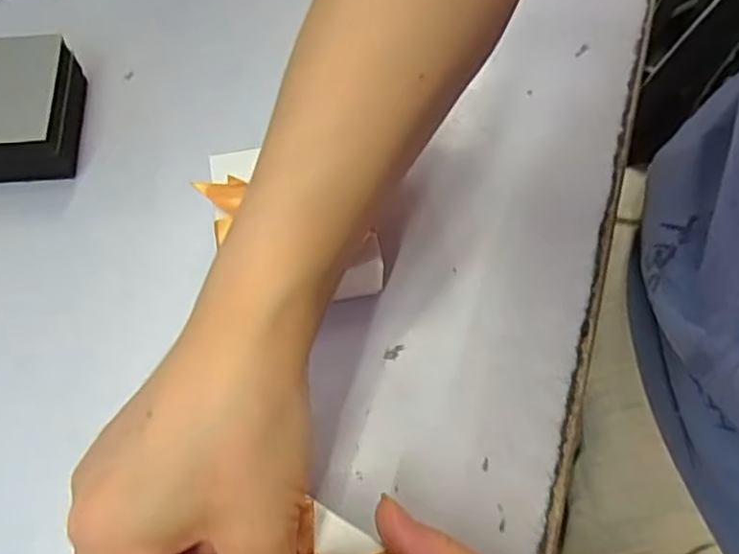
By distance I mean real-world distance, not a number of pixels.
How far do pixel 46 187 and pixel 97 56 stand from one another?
8.4 cm

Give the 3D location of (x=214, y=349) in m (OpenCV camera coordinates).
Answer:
(-0.044, 0.021, 0.185)

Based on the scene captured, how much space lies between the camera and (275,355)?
185 millimetres

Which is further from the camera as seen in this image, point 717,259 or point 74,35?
point 74,35

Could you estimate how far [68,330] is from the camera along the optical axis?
305 mm

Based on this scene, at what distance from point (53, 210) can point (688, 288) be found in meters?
0.298

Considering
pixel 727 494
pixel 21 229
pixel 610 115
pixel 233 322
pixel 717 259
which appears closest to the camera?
pixel 233 322

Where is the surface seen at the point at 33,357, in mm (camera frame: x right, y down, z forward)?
(-157, 37, 297)

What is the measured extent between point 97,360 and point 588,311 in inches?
9.02

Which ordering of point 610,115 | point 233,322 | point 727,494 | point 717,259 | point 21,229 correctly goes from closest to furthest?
point 233,322 → point 717,259 → point 727,494 → point 21,229 → point 610,115

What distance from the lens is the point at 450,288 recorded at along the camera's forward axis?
0.318m

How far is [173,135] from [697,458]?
301 mm

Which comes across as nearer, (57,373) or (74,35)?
(57,373)

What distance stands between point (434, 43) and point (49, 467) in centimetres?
23.3

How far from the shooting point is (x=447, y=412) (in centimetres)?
29.1

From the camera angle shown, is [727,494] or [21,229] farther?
[21,229]

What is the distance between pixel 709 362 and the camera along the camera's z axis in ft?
0.816

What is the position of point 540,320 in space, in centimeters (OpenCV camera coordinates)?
(7.8, 2.0, 31.0)

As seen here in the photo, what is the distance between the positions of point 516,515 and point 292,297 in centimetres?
15.1

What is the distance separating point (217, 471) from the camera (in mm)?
177

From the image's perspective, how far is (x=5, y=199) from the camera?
330mm

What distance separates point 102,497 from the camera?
17.6 cm

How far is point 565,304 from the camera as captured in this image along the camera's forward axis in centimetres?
31.4
